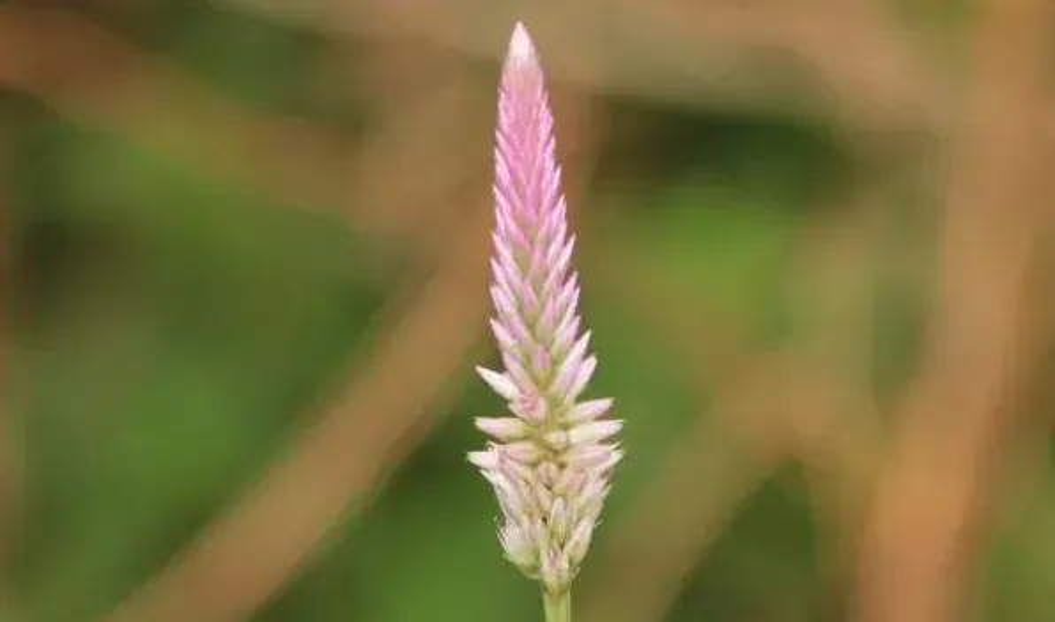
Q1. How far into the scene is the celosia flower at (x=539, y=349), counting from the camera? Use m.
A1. Maybe 0.324 metres.

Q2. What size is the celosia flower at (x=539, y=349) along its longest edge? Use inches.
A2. 3.0 inches, roughly.

